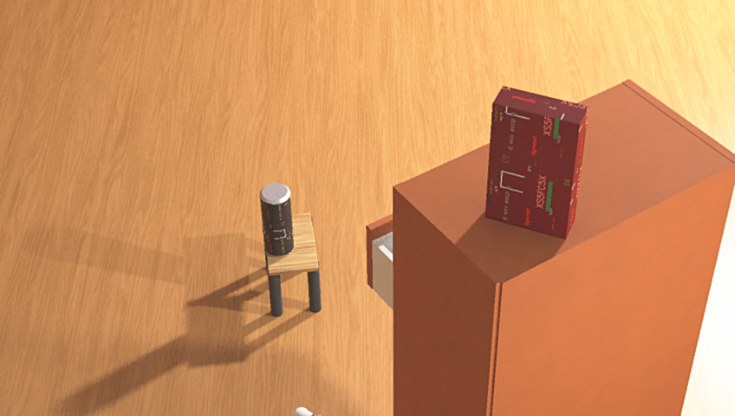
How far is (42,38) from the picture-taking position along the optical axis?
3.03 m

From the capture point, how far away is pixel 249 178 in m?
2.64

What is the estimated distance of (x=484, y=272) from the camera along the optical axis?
4.862ft

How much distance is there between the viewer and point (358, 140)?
2726 mm

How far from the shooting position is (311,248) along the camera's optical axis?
7.588 ft

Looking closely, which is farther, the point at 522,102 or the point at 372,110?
the point at 372,110

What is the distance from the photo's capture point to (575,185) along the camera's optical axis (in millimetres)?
1485

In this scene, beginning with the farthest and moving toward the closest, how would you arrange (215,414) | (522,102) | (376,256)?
(215,414) > (376,256) > (522,102)

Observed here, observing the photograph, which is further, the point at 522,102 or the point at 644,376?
the point at 644,376

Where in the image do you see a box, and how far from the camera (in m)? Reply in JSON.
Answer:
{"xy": [535, 161], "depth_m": 1.464}

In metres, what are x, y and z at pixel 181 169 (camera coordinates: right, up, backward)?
(-0.384, 0.080, -2.664)

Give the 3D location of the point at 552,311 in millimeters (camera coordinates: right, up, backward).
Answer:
(225, -126, -1567)

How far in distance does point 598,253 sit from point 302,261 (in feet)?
2.74

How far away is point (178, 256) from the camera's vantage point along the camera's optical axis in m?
2.47

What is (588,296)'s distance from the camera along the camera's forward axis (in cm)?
159.6

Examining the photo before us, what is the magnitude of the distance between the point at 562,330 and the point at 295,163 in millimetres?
1163

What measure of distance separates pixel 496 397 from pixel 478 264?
20.8 cm

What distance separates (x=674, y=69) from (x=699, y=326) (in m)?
1.20
